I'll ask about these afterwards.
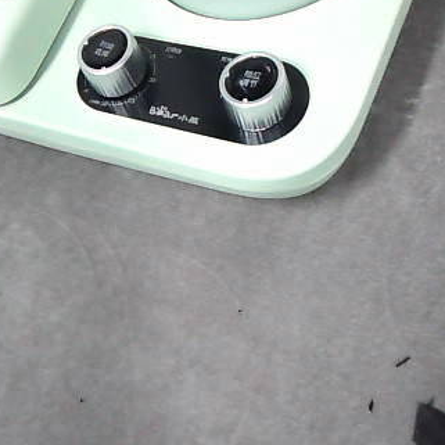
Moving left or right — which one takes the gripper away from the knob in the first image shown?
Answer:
Right
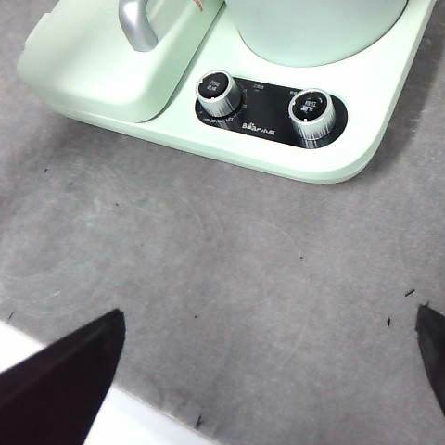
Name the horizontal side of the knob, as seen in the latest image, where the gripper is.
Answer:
Left
